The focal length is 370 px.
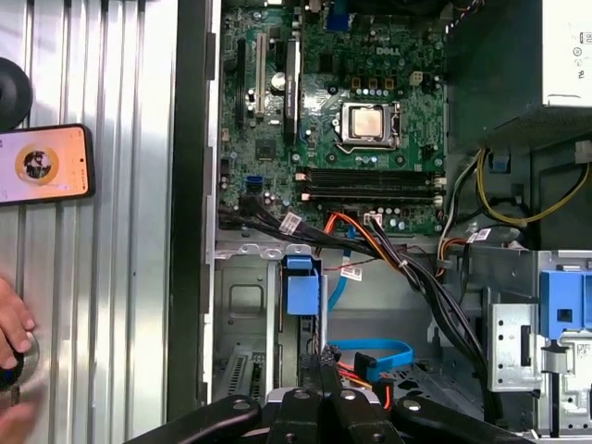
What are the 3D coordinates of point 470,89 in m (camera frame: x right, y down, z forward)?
(0.176, -0.139, 0.365)

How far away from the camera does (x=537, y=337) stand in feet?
0.833

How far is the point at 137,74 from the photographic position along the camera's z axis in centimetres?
40.4

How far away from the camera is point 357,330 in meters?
0.411

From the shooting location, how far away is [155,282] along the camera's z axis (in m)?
0.400

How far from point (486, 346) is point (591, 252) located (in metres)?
0.102

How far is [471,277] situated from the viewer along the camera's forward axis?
34.2 cm

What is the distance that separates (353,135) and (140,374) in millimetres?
347

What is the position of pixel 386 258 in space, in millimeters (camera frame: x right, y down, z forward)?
(85, 29, 343)

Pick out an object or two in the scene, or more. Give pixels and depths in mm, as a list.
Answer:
- phone (43, 165): 383 mm

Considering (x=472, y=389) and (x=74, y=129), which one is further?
(x=74, y=129)

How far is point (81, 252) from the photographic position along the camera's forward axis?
1.301ft

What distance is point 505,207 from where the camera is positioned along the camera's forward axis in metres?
0.413

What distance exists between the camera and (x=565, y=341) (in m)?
0.255

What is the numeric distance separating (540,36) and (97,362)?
1.659 ft

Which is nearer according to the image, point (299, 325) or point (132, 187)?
point (299, 325)

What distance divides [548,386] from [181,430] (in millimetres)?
268

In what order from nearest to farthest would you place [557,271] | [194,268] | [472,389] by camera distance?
[194,268] → [557,271] → [472,389]
